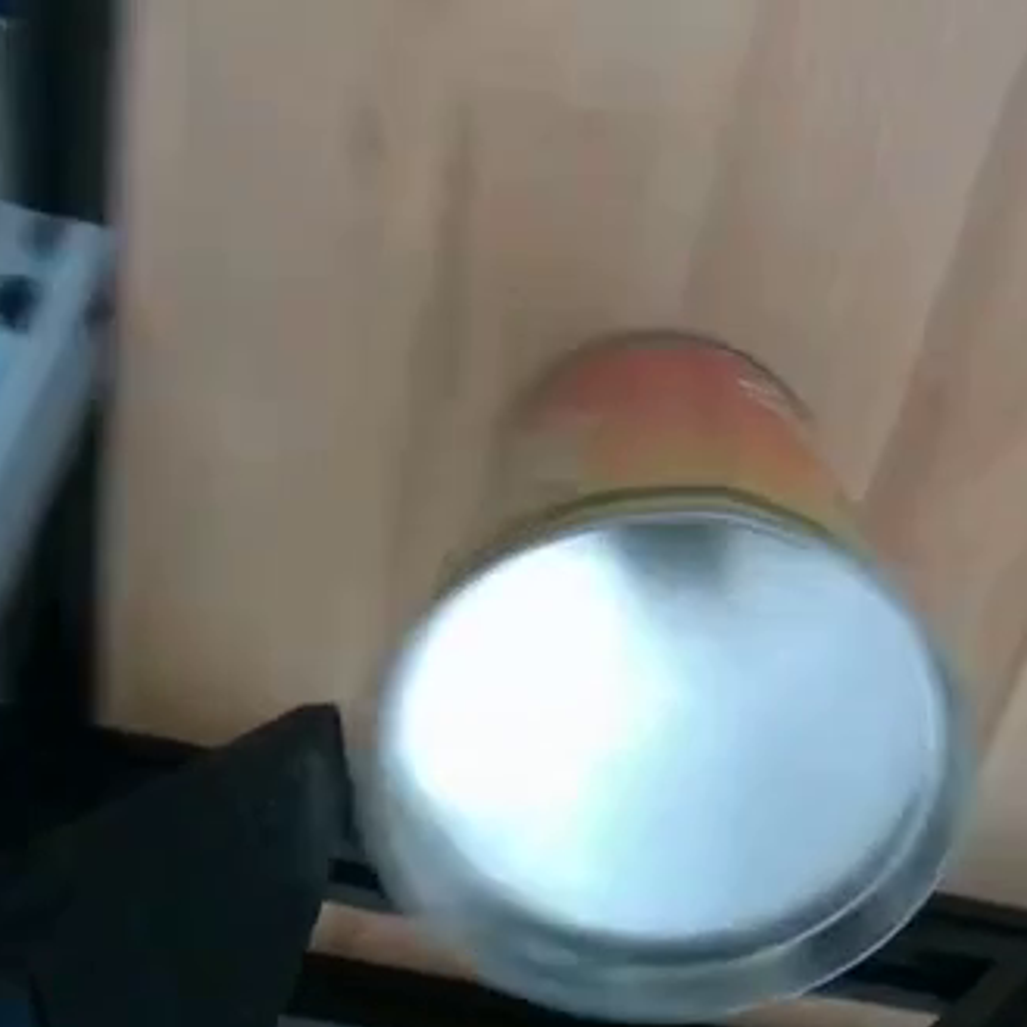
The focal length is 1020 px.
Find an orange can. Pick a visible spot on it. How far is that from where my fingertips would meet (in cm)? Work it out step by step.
Where the fingertips would meet: pixel (713, 741), depth ~ 10.9 cm
Orange can: pixel (672, 719), depth ~ 10.5 cm
Ahead = object depth - fingertip depth = 10.5 - 10.9 = -0.4 cm
Right of the fingertips ~ -0.5 cm
Down from the fingertips ~ -0.3 cm
Total distance = sqrt(ahead**2 + right**2 + down**2) = sqrt((-0.4)**2 + (-0.5)**2 + (-0.3)**2) = 0.7 cm
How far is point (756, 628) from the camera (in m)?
0.10
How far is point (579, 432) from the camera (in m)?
0.13
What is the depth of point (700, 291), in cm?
18.3
